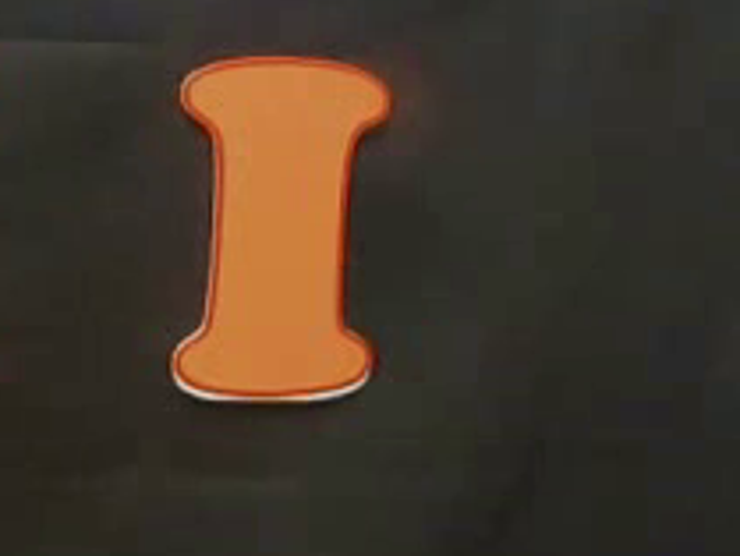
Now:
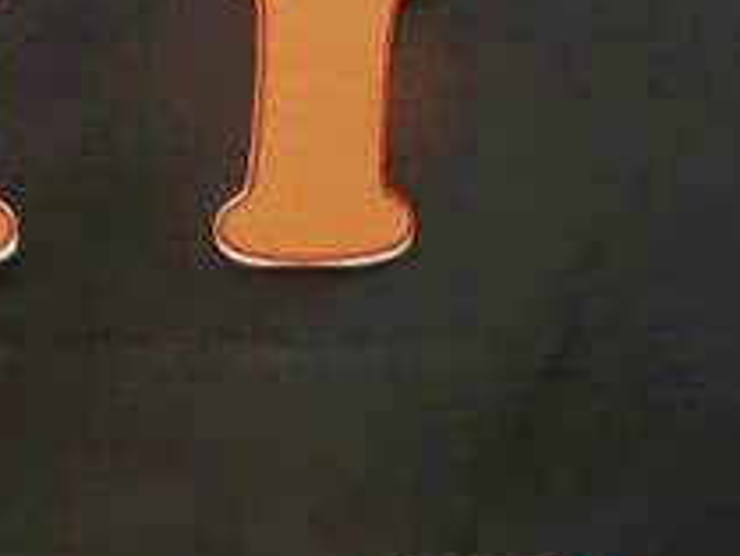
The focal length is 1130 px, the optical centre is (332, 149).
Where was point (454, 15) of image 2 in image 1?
[409, 154]
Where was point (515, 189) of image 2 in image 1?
[470, 324]
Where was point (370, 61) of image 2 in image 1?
[325, 202]
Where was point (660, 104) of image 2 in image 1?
[615, 235]
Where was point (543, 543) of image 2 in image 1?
out of view
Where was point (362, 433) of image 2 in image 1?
out of view
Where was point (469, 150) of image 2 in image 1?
[424, 287]
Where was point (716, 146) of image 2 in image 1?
[672, 275]
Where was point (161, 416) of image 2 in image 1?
[118, 540]
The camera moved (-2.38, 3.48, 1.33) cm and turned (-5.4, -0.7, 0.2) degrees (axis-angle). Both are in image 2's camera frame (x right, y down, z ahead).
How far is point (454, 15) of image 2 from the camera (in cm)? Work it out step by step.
Match in image 1: (409, 154)
Lens distortion: too large to triangulate
Depth ≈ 85.2 cm
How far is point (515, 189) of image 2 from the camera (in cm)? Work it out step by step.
Match in image 1: (470, 324)
Lens distortion: too large to triangulate
Depth ≈ 87.0 cm
